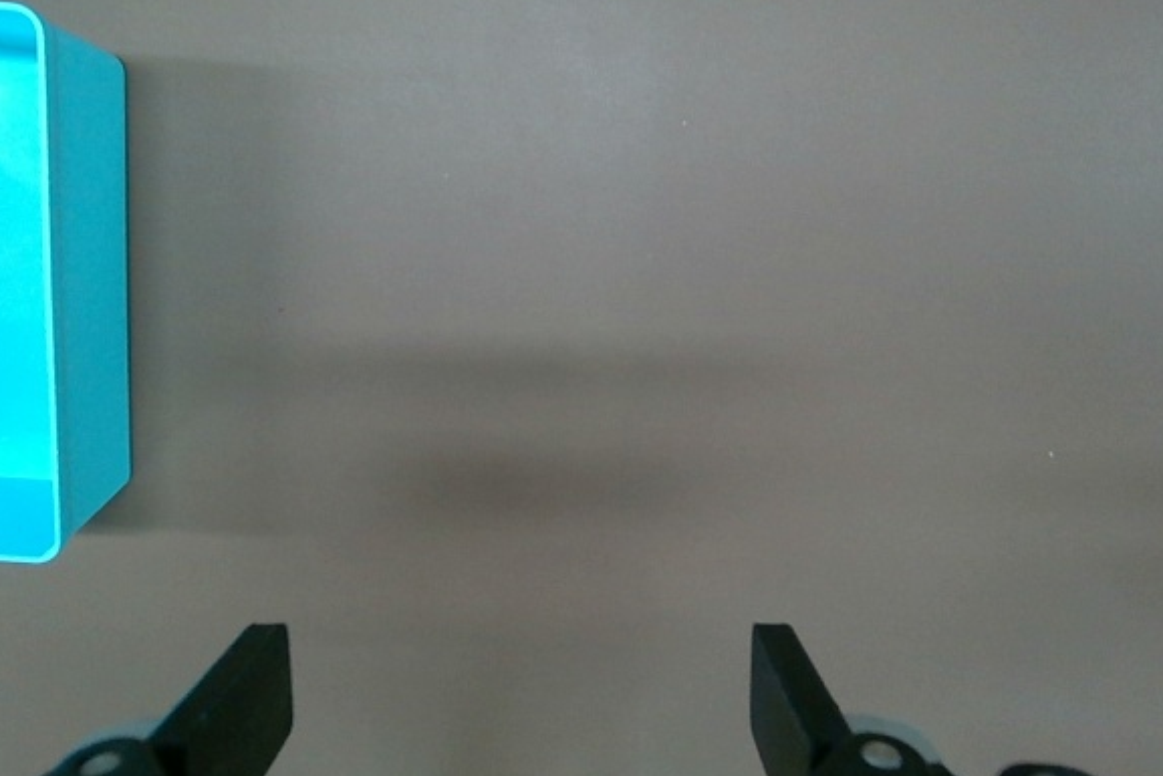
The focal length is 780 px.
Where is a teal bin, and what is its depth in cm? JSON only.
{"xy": [27, 432], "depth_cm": 55.5}
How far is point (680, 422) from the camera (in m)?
0.57
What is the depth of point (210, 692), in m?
0.12
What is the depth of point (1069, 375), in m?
0.58
